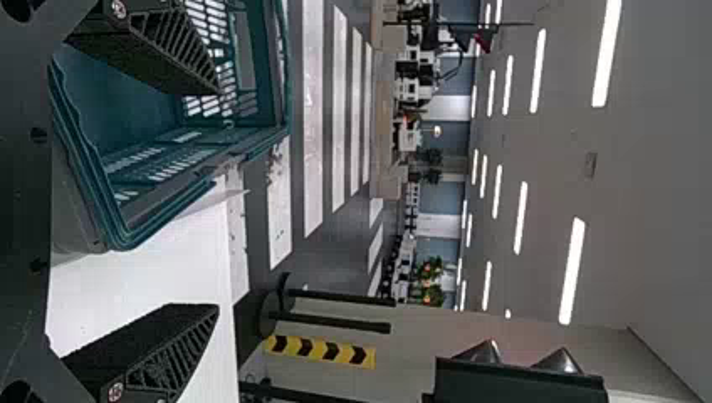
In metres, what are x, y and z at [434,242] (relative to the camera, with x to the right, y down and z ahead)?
(2.908, 1.603, 13.621)

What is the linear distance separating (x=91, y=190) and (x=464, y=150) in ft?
44.74

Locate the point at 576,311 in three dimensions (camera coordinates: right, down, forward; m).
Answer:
(2.296, 1.165, 3.761)

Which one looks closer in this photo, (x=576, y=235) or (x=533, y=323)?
(x=533, y=323)

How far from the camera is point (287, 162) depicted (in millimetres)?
2805

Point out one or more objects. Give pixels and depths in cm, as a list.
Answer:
- crate (133, 222): 23.2 cm

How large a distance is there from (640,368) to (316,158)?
9.606 ft

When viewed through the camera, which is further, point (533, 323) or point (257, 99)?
point (533, 323)

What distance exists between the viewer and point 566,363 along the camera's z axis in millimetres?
1716

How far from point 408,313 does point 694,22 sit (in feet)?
9.27

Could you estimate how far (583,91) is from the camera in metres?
3.96

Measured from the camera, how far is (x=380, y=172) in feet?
22.80

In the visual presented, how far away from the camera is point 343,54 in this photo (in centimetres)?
416.1

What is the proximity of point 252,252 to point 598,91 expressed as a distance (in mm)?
3576

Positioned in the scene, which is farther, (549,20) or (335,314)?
(549,20)

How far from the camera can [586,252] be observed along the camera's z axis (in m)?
3.63

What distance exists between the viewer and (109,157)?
37.1 centimetres

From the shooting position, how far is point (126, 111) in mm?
402
